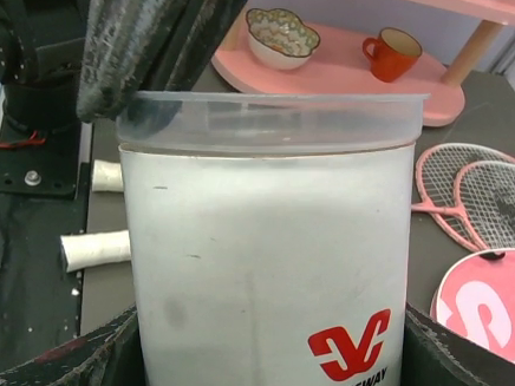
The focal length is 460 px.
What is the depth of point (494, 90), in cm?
82.5
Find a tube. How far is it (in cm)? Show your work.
Location: (99, 250)
Edges: (93, 234), (97, 264)
Apparent span = √((97 − 93)² + (264 − 234)²) = 30 px
Real span ≈ 2.6 cm
Distance from the camera = focal length × real span / apparent span = 460 × 2.6 / 30 = 39.9 cm
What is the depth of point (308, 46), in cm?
58.7
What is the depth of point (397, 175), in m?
0.09
